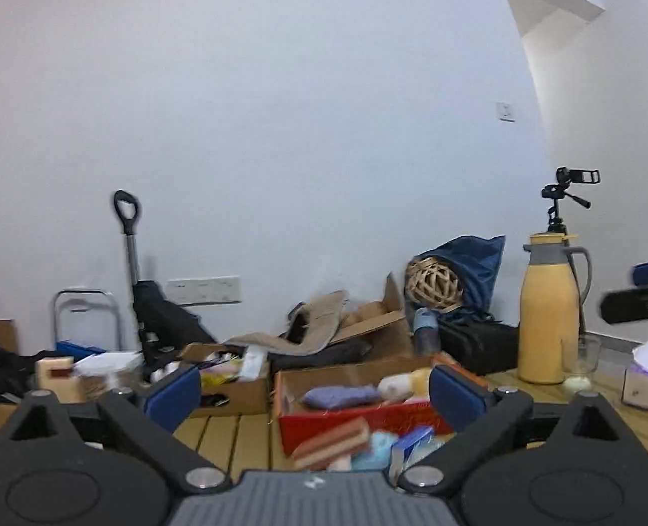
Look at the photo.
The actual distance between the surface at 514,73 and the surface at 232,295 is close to 5.2 feet.
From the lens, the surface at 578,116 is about 6.8 feet away.
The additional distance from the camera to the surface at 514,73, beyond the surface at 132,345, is 0.8 feet.
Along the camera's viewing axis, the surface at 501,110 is 4.6 feet out.
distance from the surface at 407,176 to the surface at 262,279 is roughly 2.1 feet
